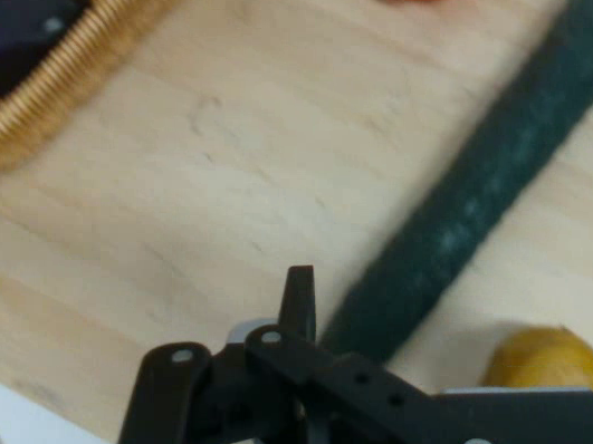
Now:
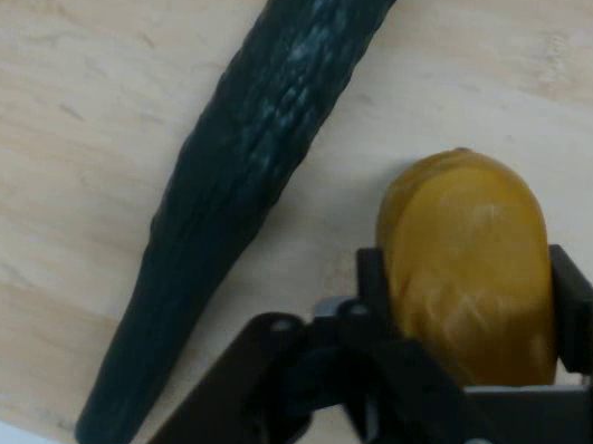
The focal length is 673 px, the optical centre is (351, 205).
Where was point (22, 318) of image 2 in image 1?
hidden
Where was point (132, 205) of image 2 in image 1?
hidden
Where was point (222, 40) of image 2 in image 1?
[380, 219]
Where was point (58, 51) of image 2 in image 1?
[258, 210]
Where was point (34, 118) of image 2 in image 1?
[234, 257]
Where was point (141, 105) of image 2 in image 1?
[314, 259]
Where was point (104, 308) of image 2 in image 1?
hidden
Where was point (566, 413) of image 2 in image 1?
on the gripper
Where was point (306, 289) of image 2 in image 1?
hidden
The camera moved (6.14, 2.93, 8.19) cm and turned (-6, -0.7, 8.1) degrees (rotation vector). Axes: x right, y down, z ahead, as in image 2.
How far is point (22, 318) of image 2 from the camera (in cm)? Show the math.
Match in image 1: hidden, so can't triangulate
Depth ≈ 23.2 cm
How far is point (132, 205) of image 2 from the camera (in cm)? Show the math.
Match in image 1: hidden, so can't triangulate
Depth ≈ 23.5 cm
